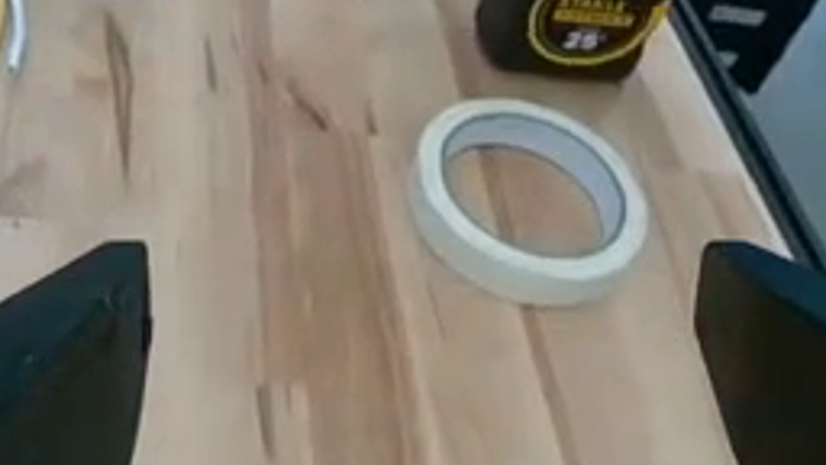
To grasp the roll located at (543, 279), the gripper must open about 95 mm.
